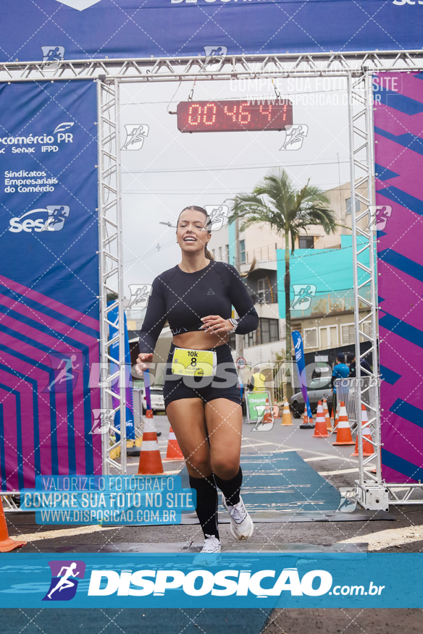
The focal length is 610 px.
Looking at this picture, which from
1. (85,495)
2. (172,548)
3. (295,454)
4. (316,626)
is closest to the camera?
(316,626)

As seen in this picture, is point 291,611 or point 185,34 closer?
point 291,611

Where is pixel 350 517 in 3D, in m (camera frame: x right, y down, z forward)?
(1.26, 1.82, 5.50)

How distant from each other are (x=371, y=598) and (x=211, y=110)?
4.71 m

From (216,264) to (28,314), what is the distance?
2.59 m

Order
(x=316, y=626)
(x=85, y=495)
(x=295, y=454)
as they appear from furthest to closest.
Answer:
(x=295, y=454) > (x=85, y=495) > (x=316, y=626)

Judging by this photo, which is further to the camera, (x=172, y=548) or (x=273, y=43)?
(x=273, y=43)

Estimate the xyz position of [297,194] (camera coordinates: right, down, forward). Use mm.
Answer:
(2607, -3729, 18408)

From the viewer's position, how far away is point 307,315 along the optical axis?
25.6 meters

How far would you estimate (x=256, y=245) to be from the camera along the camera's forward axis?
2463 centimetres

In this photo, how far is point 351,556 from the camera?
4176 millimetres

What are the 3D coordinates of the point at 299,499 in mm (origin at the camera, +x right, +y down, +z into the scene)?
(909, 1889, 6258)

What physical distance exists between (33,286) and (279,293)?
17968mm

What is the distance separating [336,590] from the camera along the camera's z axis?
3.55 meters

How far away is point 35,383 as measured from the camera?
19.8 ft

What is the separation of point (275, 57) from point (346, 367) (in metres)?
6.98

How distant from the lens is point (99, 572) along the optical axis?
386cm

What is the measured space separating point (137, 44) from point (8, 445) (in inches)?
165

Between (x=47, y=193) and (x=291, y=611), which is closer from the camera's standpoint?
(x=291, y=611)

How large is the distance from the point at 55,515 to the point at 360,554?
9.62ft

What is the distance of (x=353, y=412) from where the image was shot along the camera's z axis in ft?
48.5

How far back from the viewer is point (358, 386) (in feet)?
19.6

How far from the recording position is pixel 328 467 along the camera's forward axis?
8.31 m
